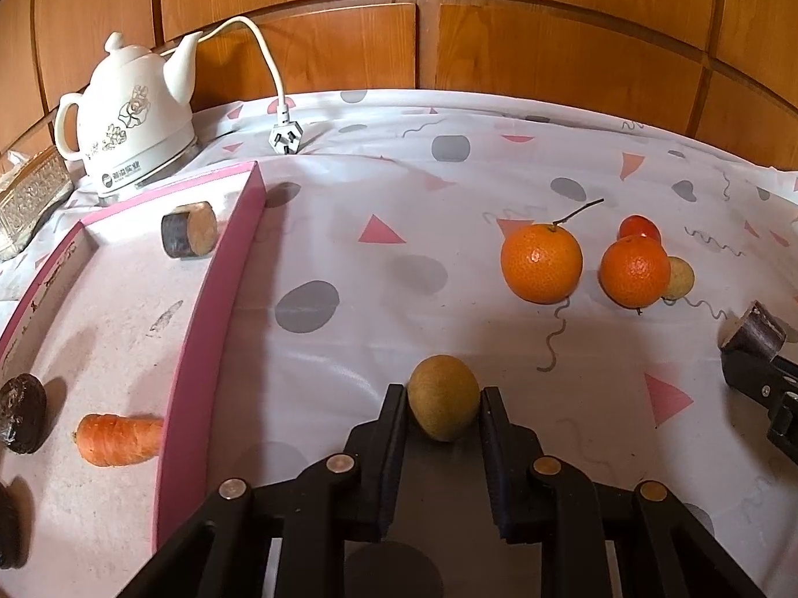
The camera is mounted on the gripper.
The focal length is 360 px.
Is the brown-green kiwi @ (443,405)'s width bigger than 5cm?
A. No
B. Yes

A. No

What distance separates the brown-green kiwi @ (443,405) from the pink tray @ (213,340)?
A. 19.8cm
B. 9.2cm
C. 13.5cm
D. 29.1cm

B. 9.2cm

